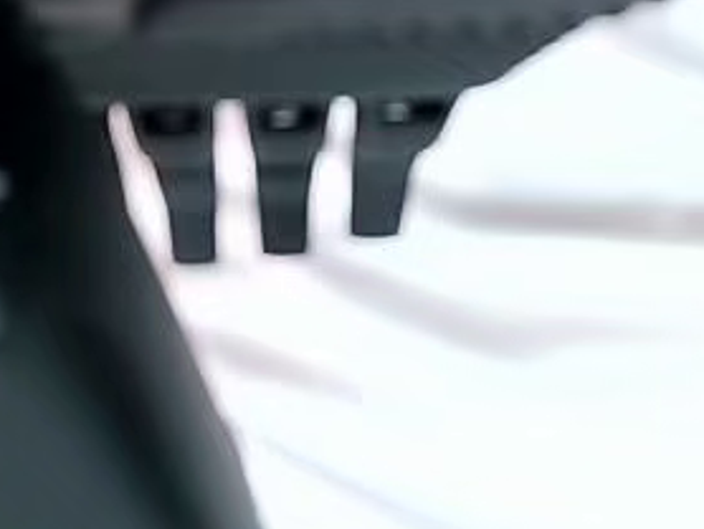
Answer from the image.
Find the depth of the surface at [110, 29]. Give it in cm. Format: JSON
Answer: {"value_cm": 6.3}
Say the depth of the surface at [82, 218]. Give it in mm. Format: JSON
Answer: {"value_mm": 61}
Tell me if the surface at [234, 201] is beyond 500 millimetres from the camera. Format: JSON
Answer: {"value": false}
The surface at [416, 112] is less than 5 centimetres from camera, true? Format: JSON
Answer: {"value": false}
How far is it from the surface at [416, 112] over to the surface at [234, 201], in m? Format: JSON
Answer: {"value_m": 0.164}
